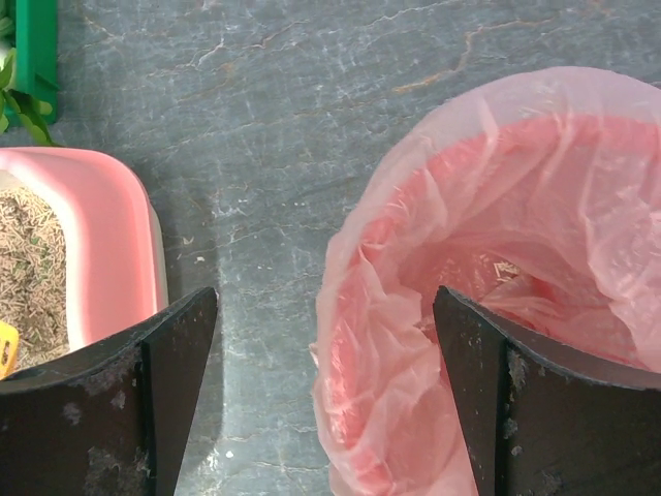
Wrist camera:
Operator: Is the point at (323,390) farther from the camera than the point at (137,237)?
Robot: No.
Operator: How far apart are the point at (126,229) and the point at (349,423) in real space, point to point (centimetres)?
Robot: Around 25.2 cm.
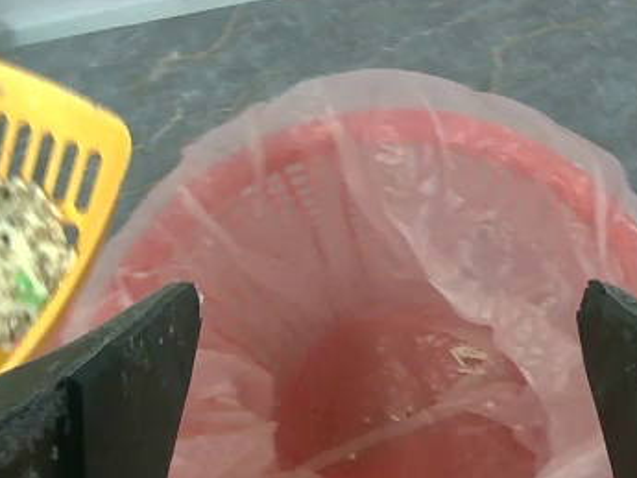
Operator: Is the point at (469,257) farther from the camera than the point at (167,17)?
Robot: No.
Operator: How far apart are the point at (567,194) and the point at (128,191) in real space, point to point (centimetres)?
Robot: Around 39.7 cm.
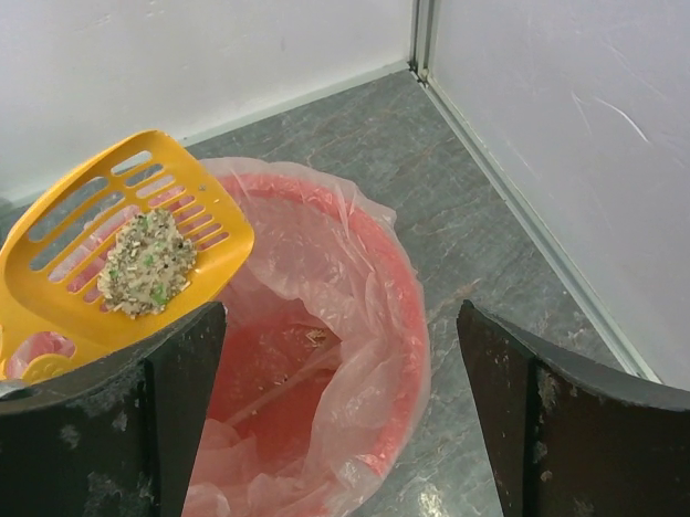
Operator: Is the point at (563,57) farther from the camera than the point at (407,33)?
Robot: No.
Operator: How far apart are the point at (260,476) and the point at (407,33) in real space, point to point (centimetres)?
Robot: Around 65.6 cm.
